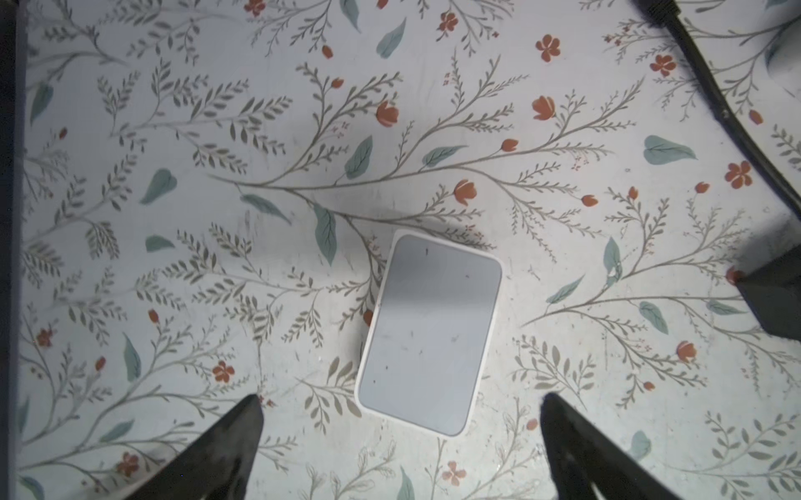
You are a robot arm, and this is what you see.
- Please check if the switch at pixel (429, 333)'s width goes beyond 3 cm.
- yes
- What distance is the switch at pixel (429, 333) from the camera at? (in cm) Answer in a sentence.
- The distance between the lens and the switch at pixel (429, 333) is 16.5 cm.
